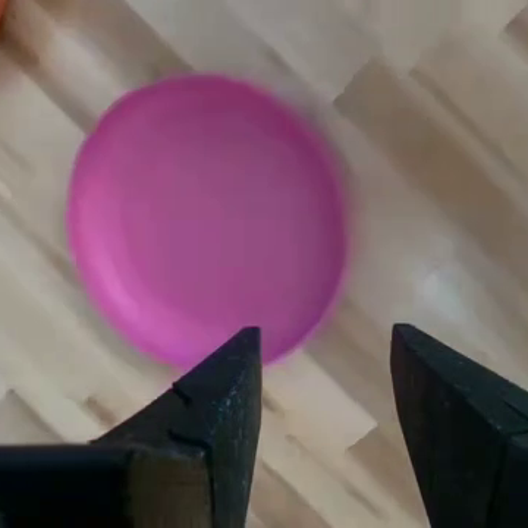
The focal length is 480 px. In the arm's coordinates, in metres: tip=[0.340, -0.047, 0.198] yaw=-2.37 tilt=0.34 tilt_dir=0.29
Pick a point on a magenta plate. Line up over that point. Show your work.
Magenta plate: pixel (209, 217)
Where the gripper would land: (396, 230)
Offset right in the image ≈ -0.126 m
Offset up in the image ≈ 0.005 m
Image right, in the arm's axes = (cos(yaw), sin(yaw)) = (cos(-2.37), sin(-2.37)) = (-0.717, -0.697)
Image up, in the arm's axes = (-sin(yaw), cos(yaw)) = (0.697, -0.717)
Move = offset right × image right + offset up × image up = -0.126 × (-0.717, -0.697) + 0.005 × (0.697, -0.717) = (0.094, 0.084) m
New position = tip + move = (0.340, -0.047) + (0.094, 0.084) = (0.434, 0.037) m
Distance to move = √(0.094² + 0.084²) = 0.126 m
Lined up before moving (within 0.02 m)? 0.126 ≥ 0.02, so no
